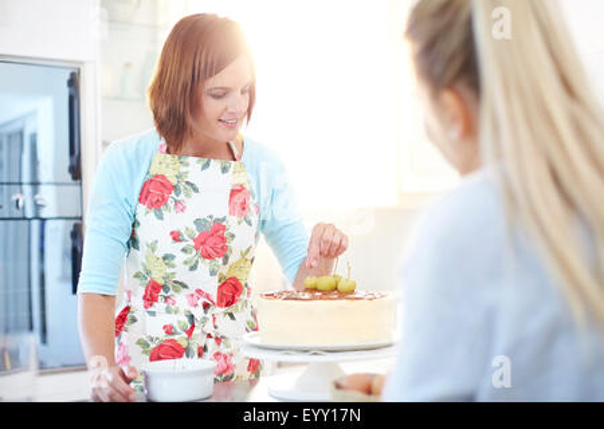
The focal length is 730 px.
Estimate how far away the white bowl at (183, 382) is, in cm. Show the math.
Edges: (143, 382), (214, 379)
Physical size ≈ 10.1 cm
Apparent size = √((214 − 143)² + (382 − 379)²) = 71 px
Depth = focal length × physical size ÷ apparent size = 730 × 10.1 ÷ 71 = 103.8 cm
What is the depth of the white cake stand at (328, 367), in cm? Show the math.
Edges: (244, 342), (393, 355)
Physical size ≈ 22.6 cm
Apparent size = √((393 − 244)² + (355 − 342)²) = 150 px
Depth = focal length × physical size ÷ apparent size = 730 × 22.6 ÷ 150 = 110.0 cm
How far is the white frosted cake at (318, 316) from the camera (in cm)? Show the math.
Edges: (257, 320), (396, 320)
Physical size ≈ 22.5 cm
Apparent size = 396 − 257 = 139 px
Depth = focal length × physical size ÷ apparent size = 730 × 22.5 ÷ 139 = 118.2 cm
